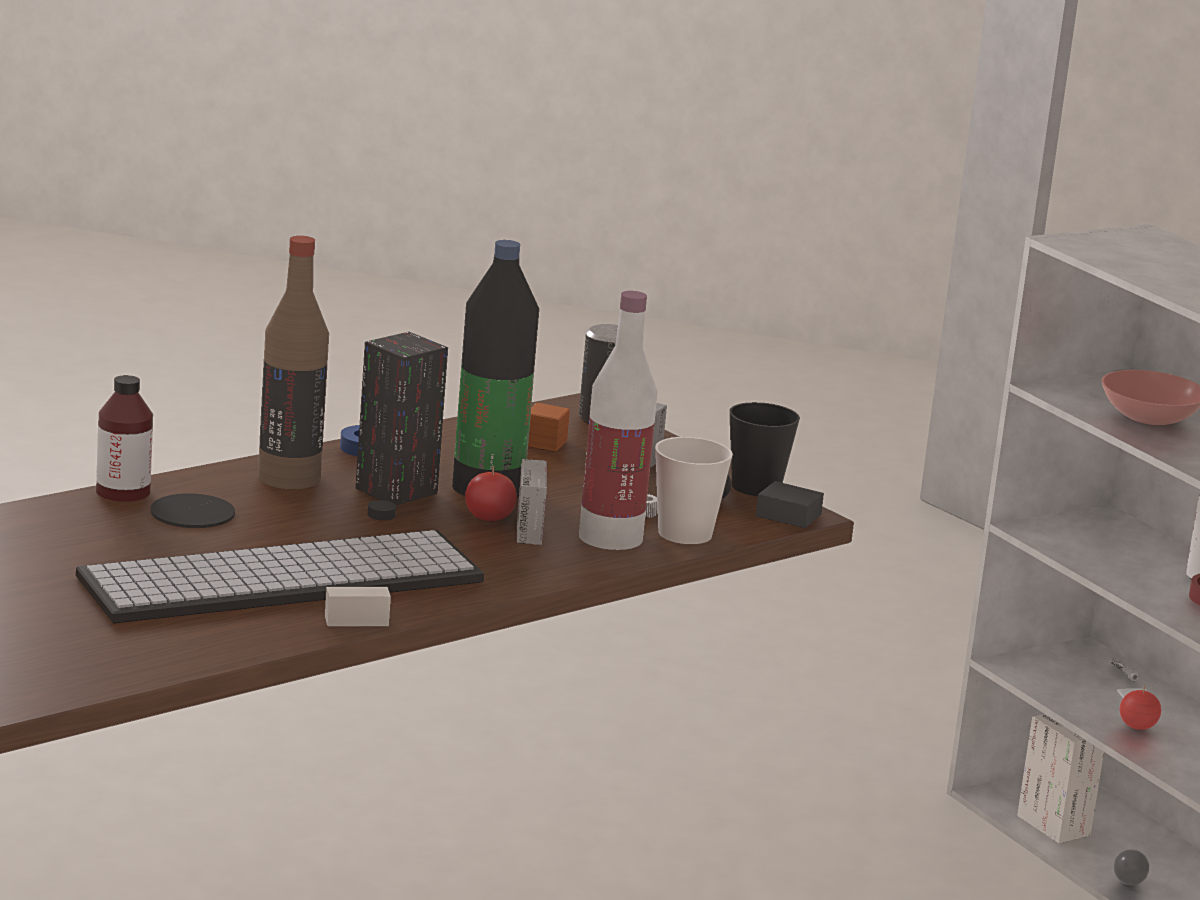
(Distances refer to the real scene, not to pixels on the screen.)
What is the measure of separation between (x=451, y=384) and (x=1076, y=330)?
211.3 centimetres

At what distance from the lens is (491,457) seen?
142.49 inches

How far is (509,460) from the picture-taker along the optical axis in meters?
3.628

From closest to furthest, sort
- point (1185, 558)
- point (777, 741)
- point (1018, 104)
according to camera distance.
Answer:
point (1185, 558) → point (777, 741) → point (1018, 104)

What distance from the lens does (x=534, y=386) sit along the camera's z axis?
645.6cm

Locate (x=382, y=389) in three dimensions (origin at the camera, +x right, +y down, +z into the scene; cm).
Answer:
(-25.7, -7.1, 356.8)

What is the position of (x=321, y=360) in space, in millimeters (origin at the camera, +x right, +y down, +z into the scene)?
(-330, -106, 3580)

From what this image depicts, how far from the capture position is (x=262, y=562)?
3.364 meters

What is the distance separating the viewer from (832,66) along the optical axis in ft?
21.941

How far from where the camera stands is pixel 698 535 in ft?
11.690

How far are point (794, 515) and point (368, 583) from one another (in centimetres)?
58.4

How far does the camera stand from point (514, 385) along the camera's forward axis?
3593 millimetres

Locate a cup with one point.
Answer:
[690, 487]

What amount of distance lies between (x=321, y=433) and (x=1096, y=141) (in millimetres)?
3369

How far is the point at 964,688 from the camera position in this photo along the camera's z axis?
472.7 cm

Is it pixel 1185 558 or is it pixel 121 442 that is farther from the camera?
pixel 1185 558

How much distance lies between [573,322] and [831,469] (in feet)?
3.218

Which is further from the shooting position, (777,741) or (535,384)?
(535,384)
